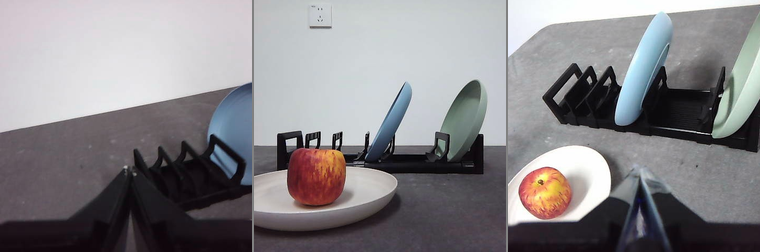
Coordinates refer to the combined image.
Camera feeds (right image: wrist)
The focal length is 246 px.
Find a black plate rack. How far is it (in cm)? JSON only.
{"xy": [679, 113], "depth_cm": 46.5}
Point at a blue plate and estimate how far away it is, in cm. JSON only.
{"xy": [644, 67], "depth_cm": 33.0}
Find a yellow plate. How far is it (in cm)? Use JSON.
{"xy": [586, 171], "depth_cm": 42.6}
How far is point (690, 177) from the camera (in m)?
0.376
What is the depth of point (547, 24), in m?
1.015
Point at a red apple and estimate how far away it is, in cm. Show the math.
Position in the image: (545, 192)
Edges: (527, 174), (564, 211)
Size in pixels = sqrt((564 - 527)^2 + (211 - 174)^2) = 52 px
Physical size ≈ 7.9 cm
Distance from the camera = focal length * physical size / size in pixels = 246 * 7.9 / 52 = 37.4 cm
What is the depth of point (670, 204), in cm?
9.1
